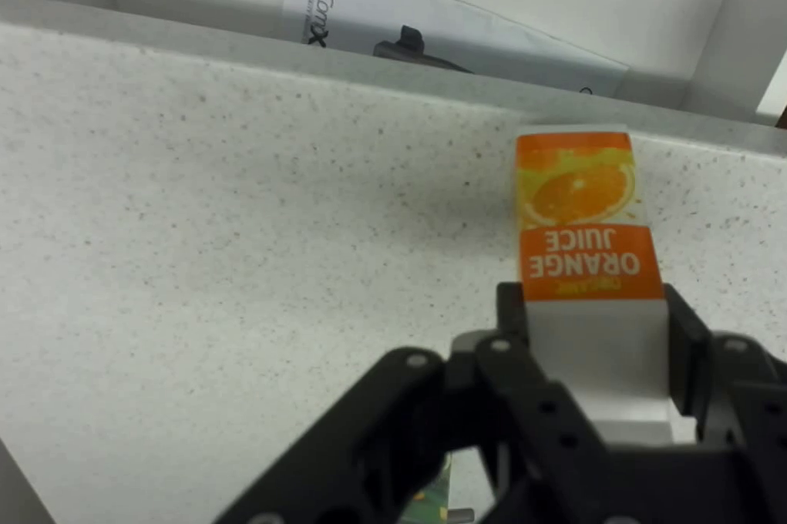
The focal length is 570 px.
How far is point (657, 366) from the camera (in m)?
0.153
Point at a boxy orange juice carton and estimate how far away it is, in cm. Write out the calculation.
Location: (589, 270)
Opposite edges: (524, 295), (659, 276)
Apparent span = sqrt((659 - 524)**2 + (295 - 276)**2) = 136 px
True span ~ 3.9 cm
Depth = focal length * true span / apparent span = 570 * 3.9 / 136 = 16.3 cm
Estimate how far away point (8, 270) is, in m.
0.280
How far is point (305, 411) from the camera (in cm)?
33.7
